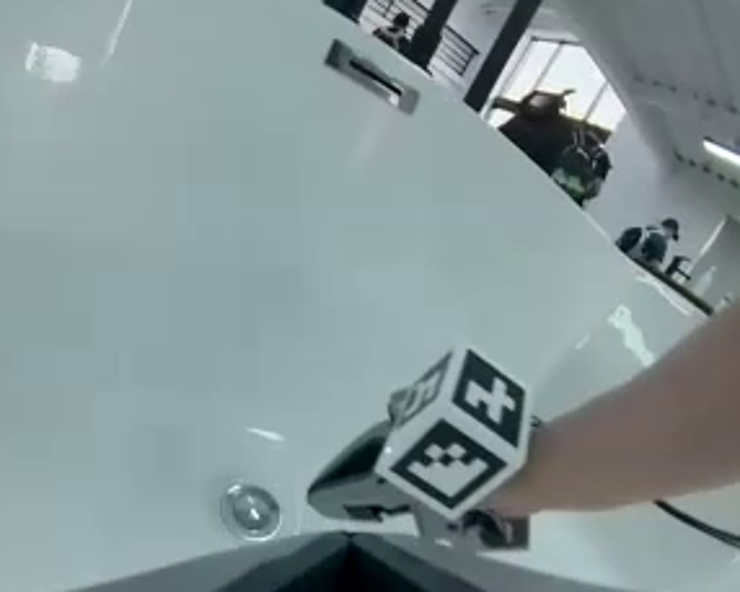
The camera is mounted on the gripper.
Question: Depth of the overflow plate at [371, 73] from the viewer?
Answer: 14 in.

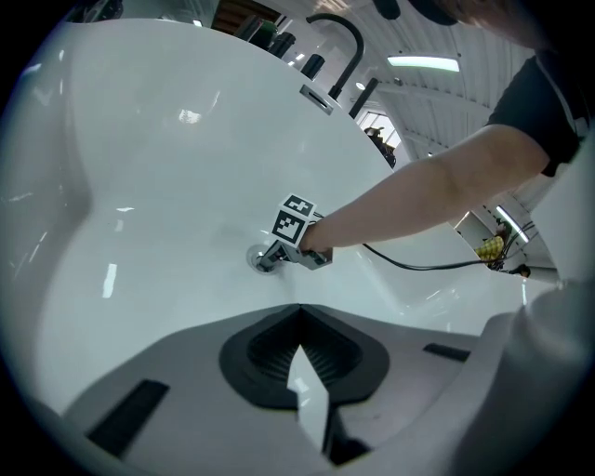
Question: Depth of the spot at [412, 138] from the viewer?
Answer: 116 in.

